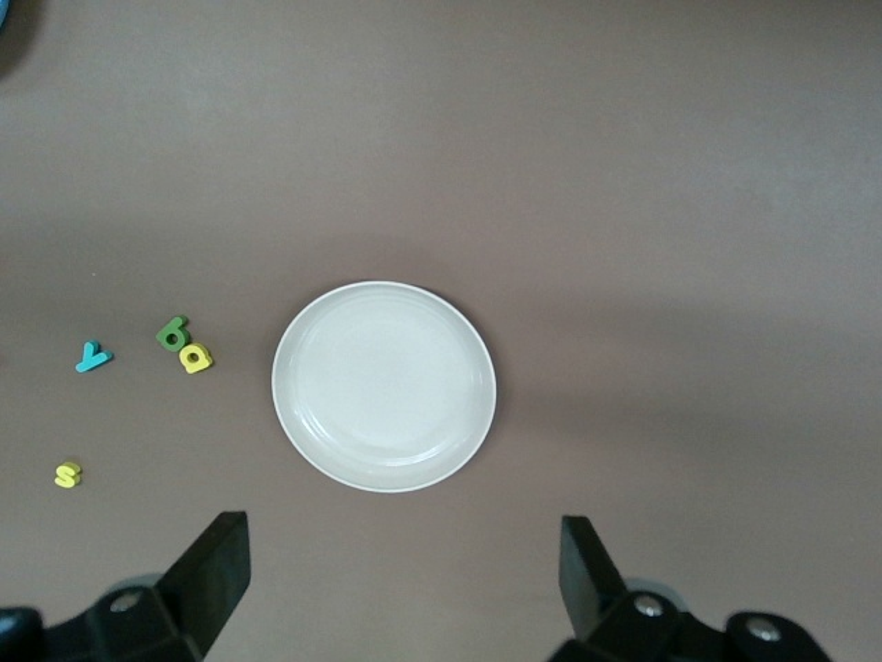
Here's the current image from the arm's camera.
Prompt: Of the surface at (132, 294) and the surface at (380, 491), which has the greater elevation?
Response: the surface at (380, 491)

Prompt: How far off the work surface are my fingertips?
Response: 32 centimeters

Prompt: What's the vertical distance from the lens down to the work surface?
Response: 46 centimeters

